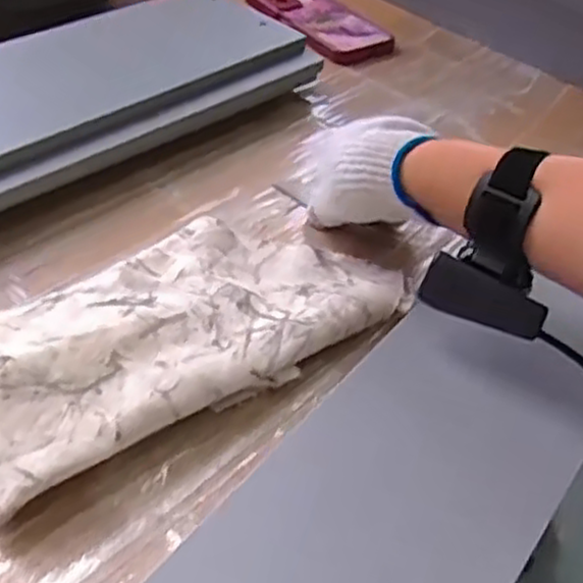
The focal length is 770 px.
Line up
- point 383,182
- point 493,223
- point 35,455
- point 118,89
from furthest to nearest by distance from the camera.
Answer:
point 118,89, point 383,182, point 493,223, point 35,455

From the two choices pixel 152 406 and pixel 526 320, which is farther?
pixel 526 320

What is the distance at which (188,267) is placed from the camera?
0.48m

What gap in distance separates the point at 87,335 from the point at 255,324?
0.10 metres

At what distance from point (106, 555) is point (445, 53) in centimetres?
63.8

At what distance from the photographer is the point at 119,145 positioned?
1.871 feet

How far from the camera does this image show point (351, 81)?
745mm

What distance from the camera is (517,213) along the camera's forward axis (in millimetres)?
400

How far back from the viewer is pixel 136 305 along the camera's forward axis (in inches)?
17.21

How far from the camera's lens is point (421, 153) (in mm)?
442

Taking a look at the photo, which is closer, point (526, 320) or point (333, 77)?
point (526, 320)

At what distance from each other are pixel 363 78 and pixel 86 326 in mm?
441

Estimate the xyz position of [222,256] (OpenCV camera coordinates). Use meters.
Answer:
(-0.044, -0.023, 0.502)

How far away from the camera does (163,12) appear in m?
0.69

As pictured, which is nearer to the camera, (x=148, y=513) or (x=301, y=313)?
(x=148, y=513)

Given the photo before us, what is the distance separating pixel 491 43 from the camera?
2.717 ft

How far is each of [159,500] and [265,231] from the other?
225 millimetres

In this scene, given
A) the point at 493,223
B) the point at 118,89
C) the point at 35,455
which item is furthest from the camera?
the point at 118,89

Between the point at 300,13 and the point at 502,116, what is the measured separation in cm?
25.0

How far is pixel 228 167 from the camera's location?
641mm

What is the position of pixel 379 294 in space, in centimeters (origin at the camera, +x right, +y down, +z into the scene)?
(5.7, 0.1, 49.2)

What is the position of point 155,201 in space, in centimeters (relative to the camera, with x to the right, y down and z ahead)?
(-9.9, -6.7, 56.5)

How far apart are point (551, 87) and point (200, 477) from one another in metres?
0.60
